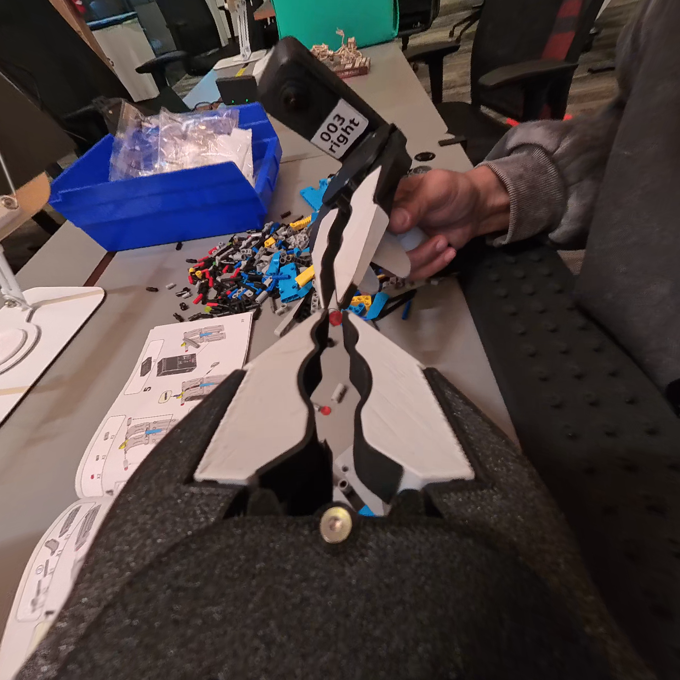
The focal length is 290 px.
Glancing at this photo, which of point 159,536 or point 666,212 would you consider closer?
point 159,536

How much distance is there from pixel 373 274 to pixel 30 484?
1.162 ft

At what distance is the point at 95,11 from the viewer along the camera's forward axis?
3.636m

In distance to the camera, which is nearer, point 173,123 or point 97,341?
point 97,341

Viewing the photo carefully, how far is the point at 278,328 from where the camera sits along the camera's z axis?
12.04 inches

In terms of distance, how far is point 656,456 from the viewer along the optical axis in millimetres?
178

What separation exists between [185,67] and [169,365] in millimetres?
3591

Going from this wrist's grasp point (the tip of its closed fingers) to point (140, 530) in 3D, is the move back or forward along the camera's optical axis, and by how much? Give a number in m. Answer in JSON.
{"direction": "back", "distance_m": 0.099}

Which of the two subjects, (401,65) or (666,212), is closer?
(666,212)

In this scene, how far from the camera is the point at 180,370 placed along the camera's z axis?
0.971 ft

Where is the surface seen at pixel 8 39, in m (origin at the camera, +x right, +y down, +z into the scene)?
(-1.119, -1.015, 0.964)

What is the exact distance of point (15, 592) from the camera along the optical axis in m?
0.207

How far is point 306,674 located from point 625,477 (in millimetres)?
230

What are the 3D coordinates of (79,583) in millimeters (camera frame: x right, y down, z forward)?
(-43, 41, 47)

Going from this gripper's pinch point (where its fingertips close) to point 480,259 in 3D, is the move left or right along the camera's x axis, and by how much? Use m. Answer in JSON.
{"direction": "right", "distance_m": 0.149}

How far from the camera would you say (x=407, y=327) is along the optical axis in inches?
11.40

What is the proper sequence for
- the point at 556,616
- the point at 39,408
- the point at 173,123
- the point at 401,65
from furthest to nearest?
the point at 401,65, the point at 173,123, the point at 39,408, the point at 556,616

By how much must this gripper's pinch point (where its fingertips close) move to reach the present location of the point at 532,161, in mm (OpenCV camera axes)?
(175, -148, 107)

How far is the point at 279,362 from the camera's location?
98 mm

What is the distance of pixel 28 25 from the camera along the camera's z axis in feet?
3.373

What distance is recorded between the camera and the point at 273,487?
66mm

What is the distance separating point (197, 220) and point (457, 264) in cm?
36.6

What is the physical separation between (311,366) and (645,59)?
0.301 m

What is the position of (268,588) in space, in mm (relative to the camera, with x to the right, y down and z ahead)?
(-11, 38, 44)

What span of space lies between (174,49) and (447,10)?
365.6cm

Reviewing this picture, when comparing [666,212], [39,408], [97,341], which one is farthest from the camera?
[97,341]

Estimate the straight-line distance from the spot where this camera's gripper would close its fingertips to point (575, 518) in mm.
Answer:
187
